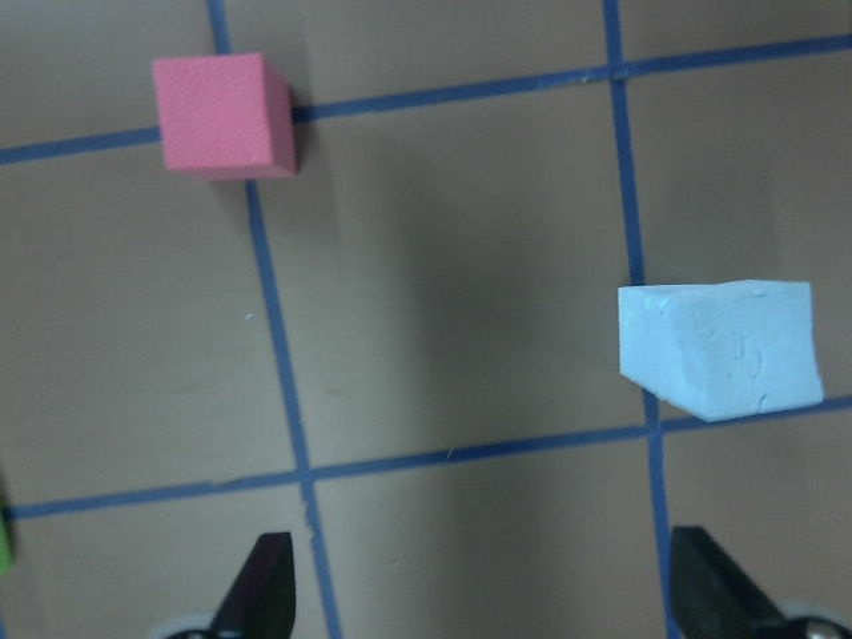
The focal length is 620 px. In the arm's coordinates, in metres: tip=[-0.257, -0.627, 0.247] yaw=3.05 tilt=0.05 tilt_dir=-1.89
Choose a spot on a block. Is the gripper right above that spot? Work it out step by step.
Block: at (723, 352)
Spot straight below the gripper: (447, 382)
Offset right in the picture ~ 0.133 m
Offset up in the picture ~ 0.030 m
Picture right, in the arm's axes = (cos(yaw), sin(yaw)) = (cos(3.05), sin(3.05)) = (-0.996, 0.091)
Picture up, in the arm's axes = (-sin(yaw), cos(yaw)) = (-0.091, -0.996)
Move = offset right * picture right + offset up * picture up = 0.133 * (-0.996, 0.091) + 0.030 * (-0.091, -0.996) = (-0.135, -0.018) m
Goal = tip + move = (-0.257, -0.627) + (-0.135, -0.018) = (-0.392, -0.645) m
Length of the move = sqrt((-0.135)**2 + (-0.018)**2) = 0.136 m
Lined up (within 0.02 m)? 0.136 >= 0.02, so no
